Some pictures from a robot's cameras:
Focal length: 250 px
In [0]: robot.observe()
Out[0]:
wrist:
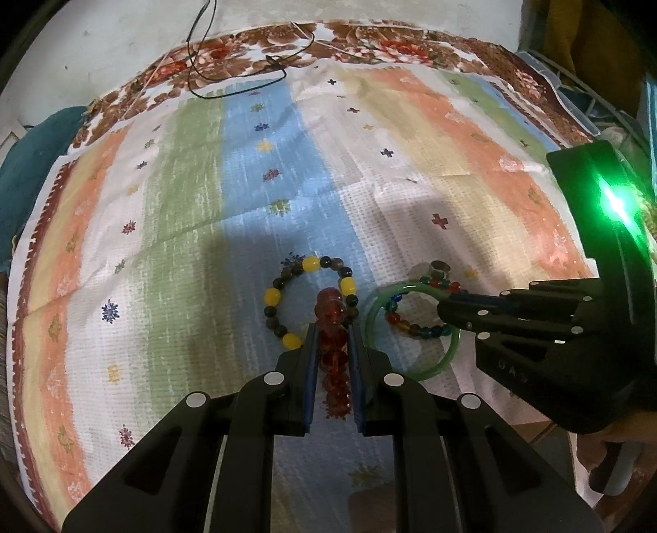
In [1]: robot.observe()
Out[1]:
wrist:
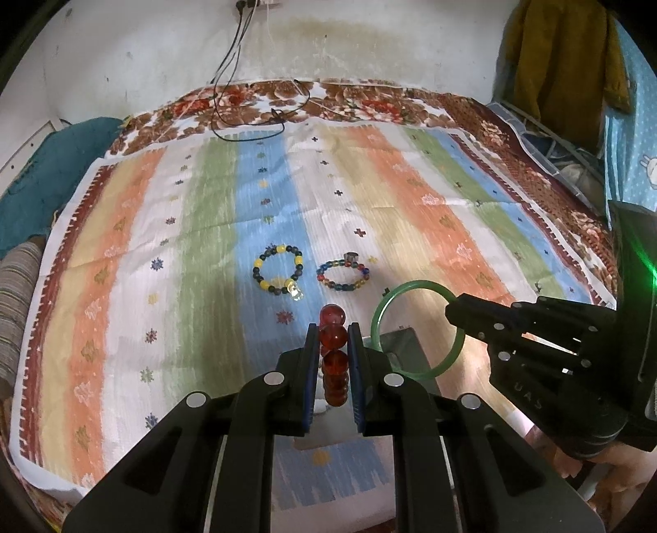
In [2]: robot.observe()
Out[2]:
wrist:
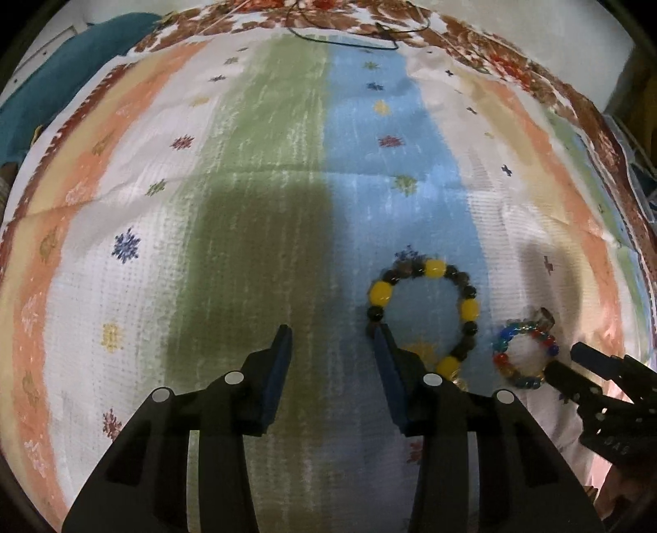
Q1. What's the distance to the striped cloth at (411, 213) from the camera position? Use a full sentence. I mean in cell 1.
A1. The camera is separated from the striped cloth at (411, 213) by 445 millimetres.

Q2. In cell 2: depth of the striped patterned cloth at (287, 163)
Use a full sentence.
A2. The z-distance from the camera to the striped patterned cloth at (287, 163) is 171 millimetres.

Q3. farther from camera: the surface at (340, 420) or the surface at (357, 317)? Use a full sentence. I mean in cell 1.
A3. Checking the surface at (340, 420) against the surface at (357, 317), the farther from the camera turns out to be the surface at (357, 317).

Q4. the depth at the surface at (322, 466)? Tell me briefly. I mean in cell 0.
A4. The scene depth at the surface at (322, 466) is 132 millimetres.

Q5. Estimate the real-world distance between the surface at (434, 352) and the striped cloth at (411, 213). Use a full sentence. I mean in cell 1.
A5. A string stretched from the surface at (434, 352) to the striped cloth at (411, 213) would measure 260 millimetres.

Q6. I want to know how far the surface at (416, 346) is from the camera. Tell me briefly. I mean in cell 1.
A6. The surface at (416, 346) sits 239 millimetres from the camera.

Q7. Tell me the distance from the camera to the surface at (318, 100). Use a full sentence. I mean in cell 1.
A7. The distance between the camera and the surface at (318, 100) comes out to 722 millimetres.

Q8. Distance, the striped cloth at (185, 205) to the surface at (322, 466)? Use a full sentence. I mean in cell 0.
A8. The striped cloth at (185, 205) and the surface at (322, 466) are 271 millimetres apart.

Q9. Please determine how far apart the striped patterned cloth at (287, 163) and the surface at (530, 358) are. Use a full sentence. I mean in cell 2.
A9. The 3D distance between the striped patterned cloth at (287, 163) and the surface at (530, 358) comes to 229 millimetres.

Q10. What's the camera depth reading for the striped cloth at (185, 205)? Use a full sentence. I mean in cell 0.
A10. The z-distance from the camera to the striped cloth at (185, 205) is 233 millimetres.

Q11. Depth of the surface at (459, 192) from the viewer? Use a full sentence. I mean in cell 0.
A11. Along the camera's viewing axis, the surface at (459, 192) is 241 millimetres out.

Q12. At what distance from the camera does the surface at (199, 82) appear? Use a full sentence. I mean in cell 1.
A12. The surface at (199, 82) appears at a camera distance of 639 millimetres.

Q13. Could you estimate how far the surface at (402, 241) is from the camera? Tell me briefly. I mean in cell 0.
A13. The surface at (402, 241) is at a depth of 211 millimetres.

